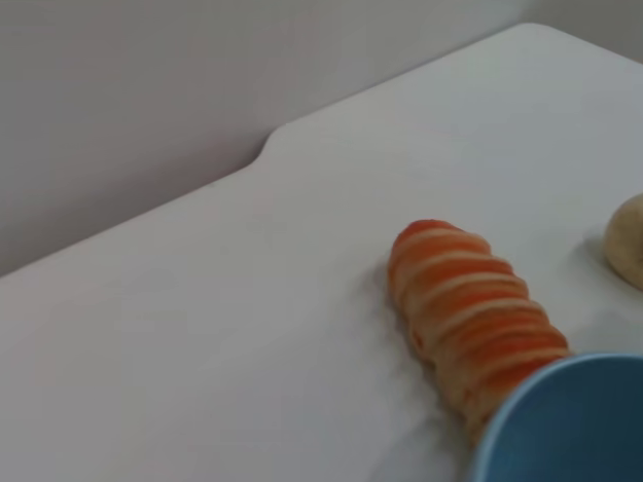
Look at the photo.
Compare the spot at pixel (106, 136) with the spot at pixel (202, 134): which one is closer to the camera?
1) the spot at pixel (106, 136)
2) the spot at pixel (202, 134)
Answer: 1
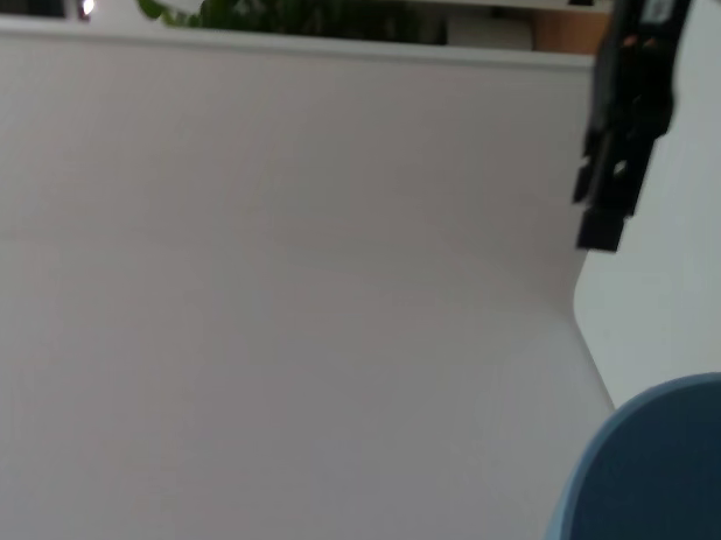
Compare the spot at pixel (291, 444) with the spot at pixel (481, 36): which one is closer to the camera?
1) the spot at pixel (291, 444)
2) the spot at pixel (481, 36)
Answer: 1
